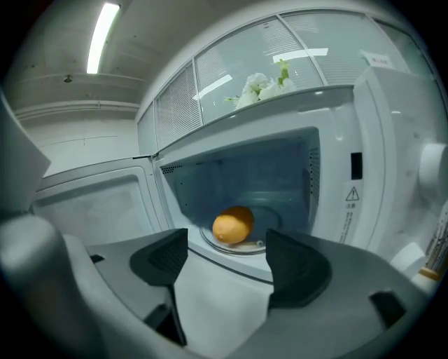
Q: Find the true width of the orange at pixel 232,225.
A) 7.2 cm B) 3.6 cm C) 14.7 cm
A: A
